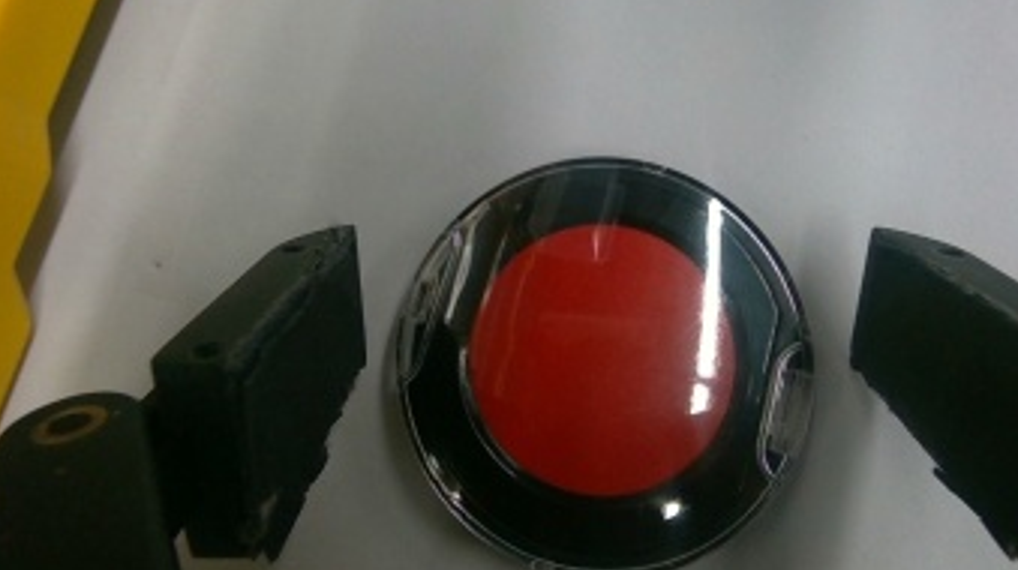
1. What's the minimum gripper opening that fits around the red disc located at (602, 337)?
0.039 m
2. Report the depth value at the red disc located at (602, 337).
0.098 m
